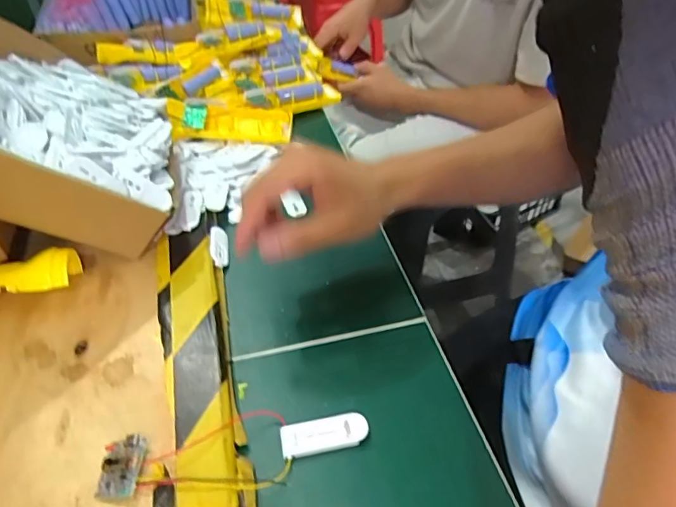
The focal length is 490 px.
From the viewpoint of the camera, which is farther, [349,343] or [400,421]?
[349,343]

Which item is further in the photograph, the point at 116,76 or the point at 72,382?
the point at 116,76

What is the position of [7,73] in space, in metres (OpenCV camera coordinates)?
(-0.289, -0.158, 0.433)

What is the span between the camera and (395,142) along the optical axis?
0.810 metres

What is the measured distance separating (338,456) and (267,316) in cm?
13.0

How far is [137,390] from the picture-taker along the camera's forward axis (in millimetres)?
343

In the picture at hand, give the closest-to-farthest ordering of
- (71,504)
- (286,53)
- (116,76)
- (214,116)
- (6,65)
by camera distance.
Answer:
(71,504), (6,65), (214,116), (116,76), (286,53)

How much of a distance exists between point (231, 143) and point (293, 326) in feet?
0.857

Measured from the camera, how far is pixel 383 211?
1.261 ft

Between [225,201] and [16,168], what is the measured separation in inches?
7.68

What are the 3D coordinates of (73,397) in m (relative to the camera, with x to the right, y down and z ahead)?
(-0.182, 0.099, 0.340)

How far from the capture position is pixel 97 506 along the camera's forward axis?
0.290m

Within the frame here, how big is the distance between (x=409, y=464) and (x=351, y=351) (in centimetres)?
9.4

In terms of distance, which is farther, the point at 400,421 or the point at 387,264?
the point at 387,264

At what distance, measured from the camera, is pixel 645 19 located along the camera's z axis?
8.7 centimetres

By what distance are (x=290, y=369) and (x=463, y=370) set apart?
0.196 meters

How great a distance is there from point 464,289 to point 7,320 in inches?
38.99

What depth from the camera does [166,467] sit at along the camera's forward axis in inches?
11.74

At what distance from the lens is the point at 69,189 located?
370 mm

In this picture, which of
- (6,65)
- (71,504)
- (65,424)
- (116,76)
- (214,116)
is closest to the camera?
(71,504)

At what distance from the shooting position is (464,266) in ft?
4.929

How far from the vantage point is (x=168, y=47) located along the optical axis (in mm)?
702

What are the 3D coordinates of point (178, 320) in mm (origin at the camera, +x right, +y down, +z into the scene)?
(-124, 52, 385)
